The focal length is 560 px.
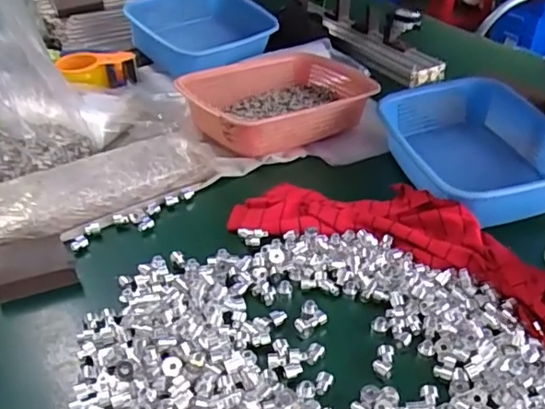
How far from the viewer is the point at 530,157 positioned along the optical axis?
2.609ft

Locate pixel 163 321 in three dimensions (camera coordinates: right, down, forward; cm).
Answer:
(-10.2, 11.1, 52.6)

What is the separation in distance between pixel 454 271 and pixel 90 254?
1.370ft

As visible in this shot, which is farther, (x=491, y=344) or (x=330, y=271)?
(x=330, y=271)

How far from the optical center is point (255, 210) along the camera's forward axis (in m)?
0.711

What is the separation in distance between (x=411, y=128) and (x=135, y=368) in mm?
577

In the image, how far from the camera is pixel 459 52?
1195 mm

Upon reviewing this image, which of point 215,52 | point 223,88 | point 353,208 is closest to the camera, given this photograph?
point 353,208

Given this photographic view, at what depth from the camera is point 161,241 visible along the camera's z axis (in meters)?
0.685

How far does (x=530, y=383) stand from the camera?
0.484m

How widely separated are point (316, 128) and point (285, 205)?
18.4cm

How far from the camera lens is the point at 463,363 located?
19.78 inches

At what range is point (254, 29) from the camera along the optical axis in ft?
3.638

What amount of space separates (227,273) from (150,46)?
23.28 inches

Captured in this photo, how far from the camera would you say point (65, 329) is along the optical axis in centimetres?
55.5

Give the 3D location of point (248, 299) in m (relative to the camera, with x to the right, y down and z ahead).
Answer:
(-0.025, 0.102, 0.584)

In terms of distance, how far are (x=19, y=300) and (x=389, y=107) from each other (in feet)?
1.877

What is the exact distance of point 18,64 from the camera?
837 mm

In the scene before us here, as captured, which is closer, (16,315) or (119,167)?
(16,315)

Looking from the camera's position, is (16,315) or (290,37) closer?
(16,315)

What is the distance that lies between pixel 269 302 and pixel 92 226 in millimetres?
242

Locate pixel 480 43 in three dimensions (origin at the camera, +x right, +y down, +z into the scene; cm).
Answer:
(44.5, -34.0, 119.4)

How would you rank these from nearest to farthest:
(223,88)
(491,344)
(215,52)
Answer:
1. (491,344)
2. (223,88)
3. (215,52)
